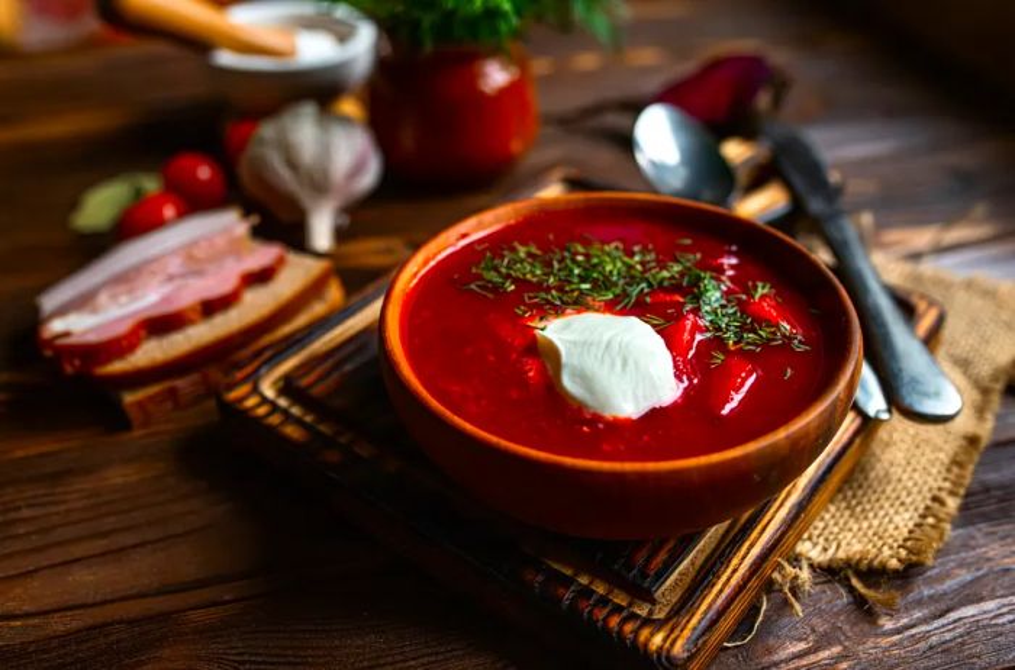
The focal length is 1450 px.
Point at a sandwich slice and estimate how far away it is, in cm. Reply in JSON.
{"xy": [180, 311], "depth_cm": 52.9}
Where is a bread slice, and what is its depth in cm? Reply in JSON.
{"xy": [226, 327], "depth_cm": 53.6}
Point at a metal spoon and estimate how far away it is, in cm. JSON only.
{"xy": [715, 184], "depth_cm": 59.6}
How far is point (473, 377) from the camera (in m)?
0.434
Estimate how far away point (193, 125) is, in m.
0.732
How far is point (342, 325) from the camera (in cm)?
51.8
